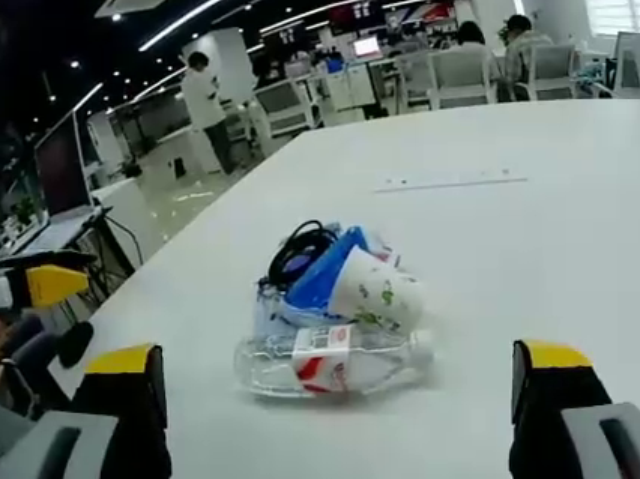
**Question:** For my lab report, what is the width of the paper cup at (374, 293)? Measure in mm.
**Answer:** 56 mm

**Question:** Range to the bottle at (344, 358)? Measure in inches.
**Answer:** 9.2 in

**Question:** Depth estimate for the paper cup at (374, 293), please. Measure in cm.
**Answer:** 27.0 cm

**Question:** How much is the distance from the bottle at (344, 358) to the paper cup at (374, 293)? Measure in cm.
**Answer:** 6.4 cm

